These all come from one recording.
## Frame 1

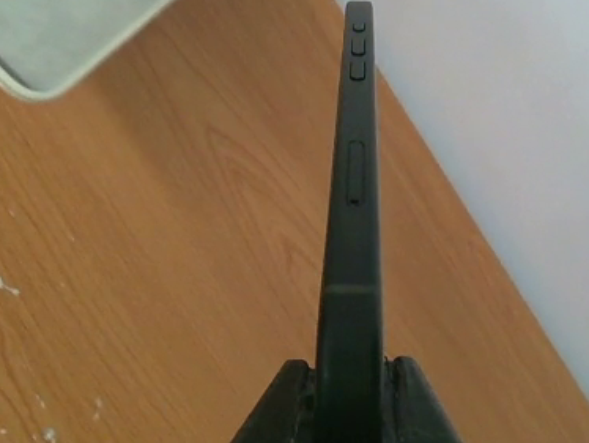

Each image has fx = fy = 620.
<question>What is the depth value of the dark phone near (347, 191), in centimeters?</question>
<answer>~9.8 cm</answer>
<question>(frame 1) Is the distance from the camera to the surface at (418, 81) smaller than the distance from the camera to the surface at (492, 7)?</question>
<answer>no</answer>
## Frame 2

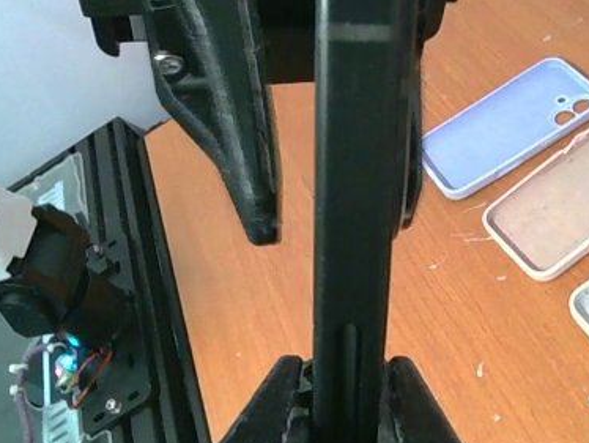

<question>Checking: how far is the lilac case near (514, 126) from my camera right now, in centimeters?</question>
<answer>~50.0 cm</answer>
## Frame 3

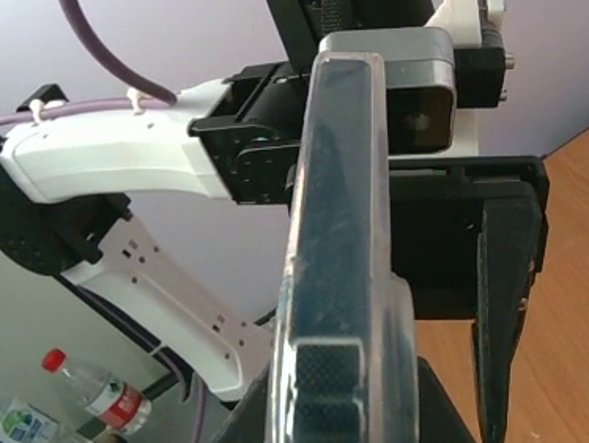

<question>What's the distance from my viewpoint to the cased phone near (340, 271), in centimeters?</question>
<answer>~6.7 cm</answer>
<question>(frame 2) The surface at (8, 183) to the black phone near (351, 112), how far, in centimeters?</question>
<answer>~87.5 cm</answer>
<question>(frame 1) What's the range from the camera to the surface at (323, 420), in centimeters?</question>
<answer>~7.4 cm</answer>
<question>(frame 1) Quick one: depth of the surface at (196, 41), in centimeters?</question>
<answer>~45.2 cm</answer>
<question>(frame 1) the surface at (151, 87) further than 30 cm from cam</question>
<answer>yes</answer>
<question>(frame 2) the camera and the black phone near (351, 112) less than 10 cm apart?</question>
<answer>yes</answer>
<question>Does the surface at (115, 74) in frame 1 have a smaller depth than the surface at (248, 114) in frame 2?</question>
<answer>no</answer>
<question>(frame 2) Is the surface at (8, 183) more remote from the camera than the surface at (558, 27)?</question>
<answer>yes</answer>
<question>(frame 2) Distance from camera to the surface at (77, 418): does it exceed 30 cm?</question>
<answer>yes</answer>
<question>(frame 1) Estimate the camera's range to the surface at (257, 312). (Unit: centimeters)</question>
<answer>~41.0 cm</answer>
